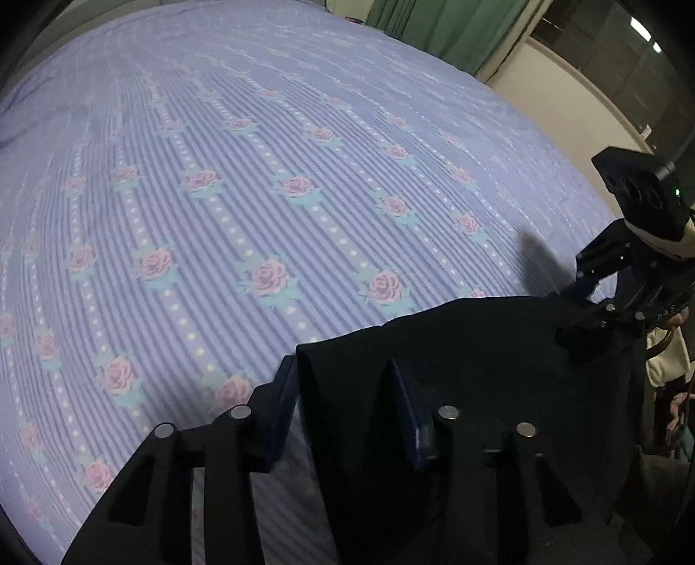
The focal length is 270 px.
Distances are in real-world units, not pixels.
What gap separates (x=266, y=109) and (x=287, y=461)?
0.847 ft

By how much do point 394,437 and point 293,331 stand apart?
0.065m

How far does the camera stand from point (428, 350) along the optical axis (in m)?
0.130

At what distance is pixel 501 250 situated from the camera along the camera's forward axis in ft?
0.603

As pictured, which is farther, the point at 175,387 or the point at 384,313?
the point at 384,313

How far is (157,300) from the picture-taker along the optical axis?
107 millimetres

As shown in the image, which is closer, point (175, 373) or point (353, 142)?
point (175, 373)

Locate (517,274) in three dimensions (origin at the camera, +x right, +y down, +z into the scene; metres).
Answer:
(0.134, -0.017, 0.179)

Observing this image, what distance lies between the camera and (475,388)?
0.126 metres

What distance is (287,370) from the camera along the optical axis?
0.102 m

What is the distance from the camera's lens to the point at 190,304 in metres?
0.112

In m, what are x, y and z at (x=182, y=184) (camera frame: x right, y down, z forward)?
(-0.104, -0.071, 0.137)

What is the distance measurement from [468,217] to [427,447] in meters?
0.177

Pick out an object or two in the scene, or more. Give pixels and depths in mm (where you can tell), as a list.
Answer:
- bed sheet (260, 173): 154 mm
- green curtain (456, 31)

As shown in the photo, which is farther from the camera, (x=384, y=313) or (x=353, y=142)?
(x=353, y=142)

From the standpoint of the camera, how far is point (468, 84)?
47.6cm

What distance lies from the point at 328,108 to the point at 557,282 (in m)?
0.274

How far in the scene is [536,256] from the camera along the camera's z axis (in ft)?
0.654
